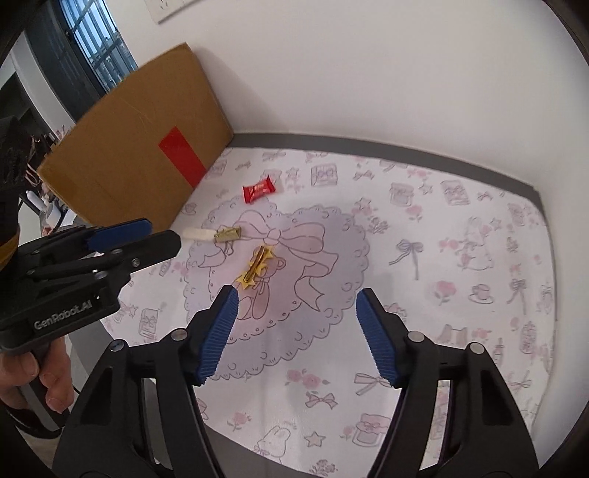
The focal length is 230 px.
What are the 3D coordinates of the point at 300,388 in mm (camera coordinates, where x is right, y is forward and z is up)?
(5, 179, -149)

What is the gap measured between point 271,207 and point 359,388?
0.240 meters

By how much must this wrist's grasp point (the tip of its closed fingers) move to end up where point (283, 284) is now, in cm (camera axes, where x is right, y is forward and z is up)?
(-1.5, 11.2, -2.0)

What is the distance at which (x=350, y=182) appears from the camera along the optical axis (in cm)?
29.4

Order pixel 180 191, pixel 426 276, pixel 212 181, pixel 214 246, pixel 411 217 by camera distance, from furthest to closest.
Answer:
pixel 212 181, pixel 180 191, pixel 214 246, pixel 411 217, pixel 426 276

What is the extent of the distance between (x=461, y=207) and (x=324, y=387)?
0.871 feet

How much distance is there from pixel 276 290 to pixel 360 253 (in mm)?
99

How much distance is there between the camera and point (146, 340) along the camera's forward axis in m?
0.234

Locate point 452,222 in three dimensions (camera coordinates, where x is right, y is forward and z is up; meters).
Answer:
(0.192, 0.230, 0.012)

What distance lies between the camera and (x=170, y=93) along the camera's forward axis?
0.249 meters

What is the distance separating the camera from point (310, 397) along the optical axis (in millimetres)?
173

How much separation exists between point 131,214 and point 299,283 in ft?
0.805

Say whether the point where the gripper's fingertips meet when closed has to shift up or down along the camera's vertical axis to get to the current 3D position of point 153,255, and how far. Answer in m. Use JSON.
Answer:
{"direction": "up", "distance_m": 0.022}

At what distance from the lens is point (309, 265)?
246mm

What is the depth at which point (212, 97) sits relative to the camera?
328mm

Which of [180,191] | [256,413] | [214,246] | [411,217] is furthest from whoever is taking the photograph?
[180,191]

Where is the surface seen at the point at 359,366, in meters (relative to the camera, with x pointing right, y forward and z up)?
(0.059, 0.180, -0.126)

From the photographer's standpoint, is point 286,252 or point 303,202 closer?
point 286,252

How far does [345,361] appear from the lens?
0.186m

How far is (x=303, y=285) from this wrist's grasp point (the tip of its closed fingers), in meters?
0.109

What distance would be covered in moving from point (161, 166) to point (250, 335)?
0.861 ft

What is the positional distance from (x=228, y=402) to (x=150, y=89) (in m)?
0.396

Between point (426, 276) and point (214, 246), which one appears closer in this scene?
point (426, 276)

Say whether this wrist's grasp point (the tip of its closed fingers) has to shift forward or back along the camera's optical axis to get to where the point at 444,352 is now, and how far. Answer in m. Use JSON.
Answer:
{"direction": "back", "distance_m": 0.072}

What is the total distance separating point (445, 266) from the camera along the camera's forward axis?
0.207 meters

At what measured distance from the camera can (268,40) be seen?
0.758ft

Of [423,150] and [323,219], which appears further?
[423,150]
